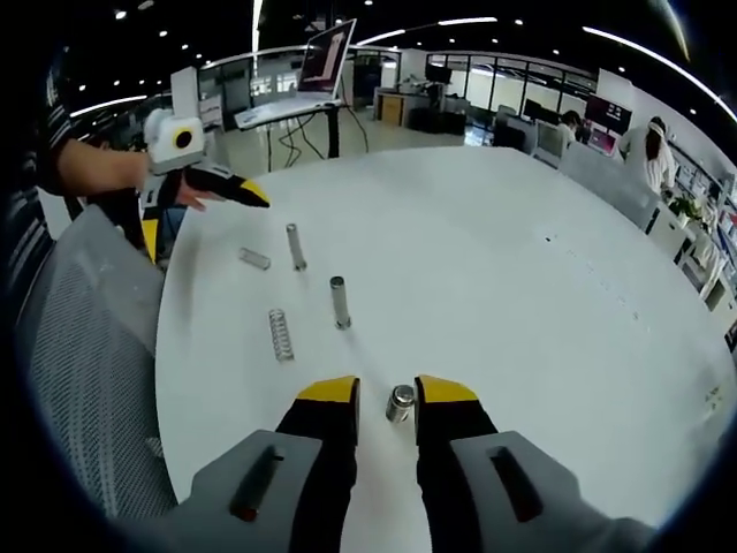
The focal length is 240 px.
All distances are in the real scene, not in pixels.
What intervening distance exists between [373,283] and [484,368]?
0.14 meters

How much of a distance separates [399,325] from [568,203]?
0.61 meters

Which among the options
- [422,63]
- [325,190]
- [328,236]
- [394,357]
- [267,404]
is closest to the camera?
[267,404]

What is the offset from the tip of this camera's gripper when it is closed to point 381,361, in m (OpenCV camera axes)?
(-0.002, 0.015, 0.073)

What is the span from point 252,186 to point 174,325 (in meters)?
0.20

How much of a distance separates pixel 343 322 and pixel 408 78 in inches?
233.58

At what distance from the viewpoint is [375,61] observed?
3860 mm

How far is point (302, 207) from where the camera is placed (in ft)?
1.27

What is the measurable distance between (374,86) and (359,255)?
5.70m

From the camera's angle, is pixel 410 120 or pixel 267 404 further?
pixel 410 120

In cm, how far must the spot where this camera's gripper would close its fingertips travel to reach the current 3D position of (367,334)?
9.4

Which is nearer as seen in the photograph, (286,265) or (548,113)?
(286,265)

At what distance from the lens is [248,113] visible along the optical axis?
21.05 inches

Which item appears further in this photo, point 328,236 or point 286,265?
point 328,236

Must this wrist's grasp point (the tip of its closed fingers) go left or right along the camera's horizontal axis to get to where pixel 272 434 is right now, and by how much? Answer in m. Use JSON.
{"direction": "left", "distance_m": 0.036}

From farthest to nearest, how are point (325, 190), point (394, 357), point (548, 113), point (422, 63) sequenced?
point (422, 63), point (548, 113), point (325, 190), point (394, 357)

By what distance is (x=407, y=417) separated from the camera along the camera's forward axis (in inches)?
6.35

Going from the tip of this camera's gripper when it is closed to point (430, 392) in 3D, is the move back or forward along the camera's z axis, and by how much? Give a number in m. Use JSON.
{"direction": "back", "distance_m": 0.036}

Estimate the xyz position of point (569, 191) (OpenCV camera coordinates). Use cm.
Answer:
(61.3, -25.7, 57.6)

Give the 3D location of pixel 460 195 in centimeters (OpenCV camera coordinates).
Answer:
(15.9, -15.0, 44.5)

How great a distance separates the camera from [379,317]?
0.23 metres

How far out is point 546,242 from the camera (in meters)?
0.34

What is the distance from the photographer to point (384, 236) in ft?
1.08

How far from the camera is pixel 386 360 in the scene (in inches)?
7.86

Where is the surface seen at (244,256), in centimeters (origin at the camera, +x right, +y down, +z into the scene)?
(-17.7, -2.0, 28.6)

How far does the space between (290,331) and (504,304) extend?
0.748ft

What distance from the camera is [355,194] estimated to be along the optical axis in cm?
42.5
